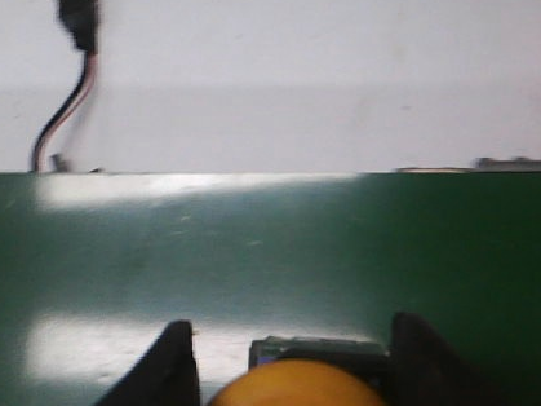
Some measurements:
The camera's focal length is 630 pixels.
Need the closer of point (315,110) and point (480,371) to the camera.
Point (480,371) is closest.
Let me know the depth of point (285,113). Give it in millimetres. A rough figure will do.
It's about 360 mm away.
From where the camera is, is point (92,234) the more distant one compared to point (298,18)?
No
